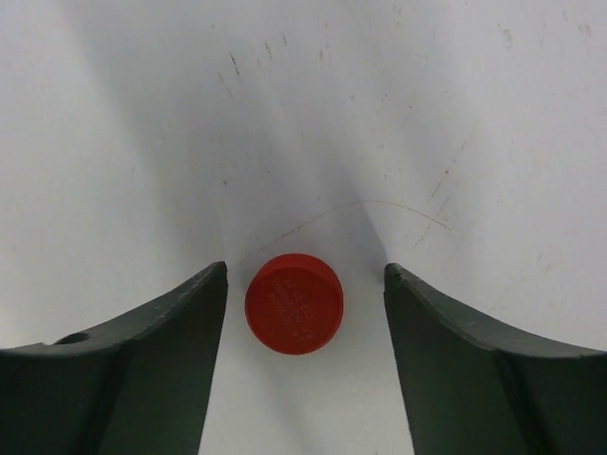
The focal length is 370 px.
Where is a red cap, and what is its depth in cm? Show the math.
Location: (294, 302)
Opposite edges: (294, 253), (294, 354)
Span in pixels = 354 − 253 = 101 px
Actual span ≈ 4.0 cm
Depth = focal length × actual span ÷ span in pixels = 370 × 4.0 ÷ 101 = 14.7 cm
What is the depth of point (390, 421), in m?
0.162
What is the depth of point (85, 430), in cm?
6.0
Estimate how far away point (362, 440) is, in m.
0.164
